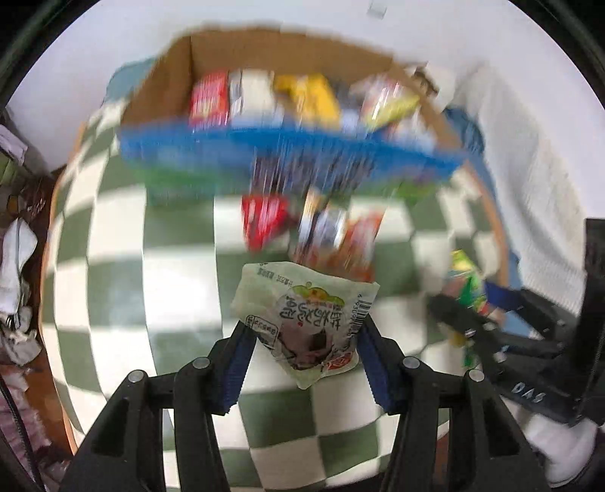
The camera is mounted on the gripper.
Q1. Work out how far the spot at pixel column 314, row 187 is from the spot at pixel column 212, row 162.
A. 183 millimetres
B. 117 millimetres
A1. B. 117 millimetres

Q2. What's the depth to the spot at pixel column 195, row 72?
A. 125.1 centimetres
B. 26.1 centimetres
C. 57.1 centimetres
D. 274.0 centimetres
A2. B. 26.1 centimetres

